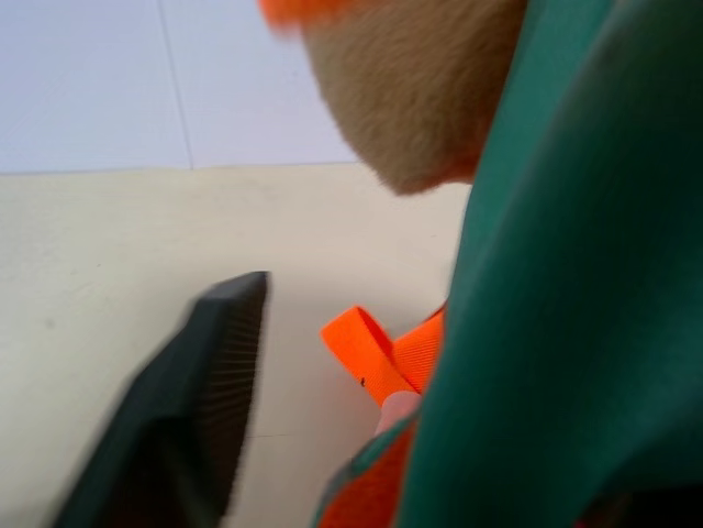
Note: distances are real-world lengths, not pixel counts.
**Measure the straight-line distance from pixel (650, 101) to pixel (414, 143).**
My estimate is 1.3 inches.

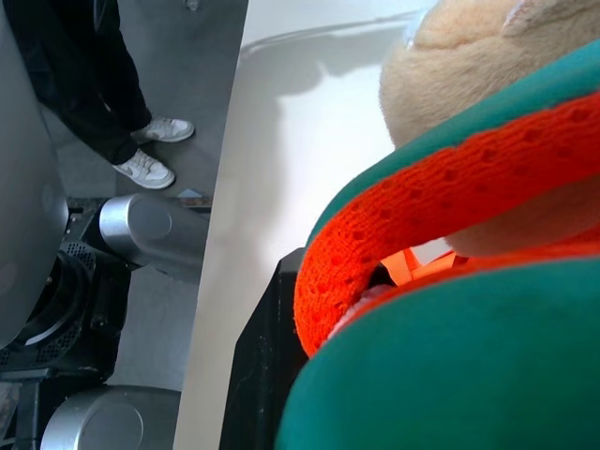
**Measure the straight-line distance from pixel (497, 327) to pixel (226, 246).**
My estimate is 10.0 inches.

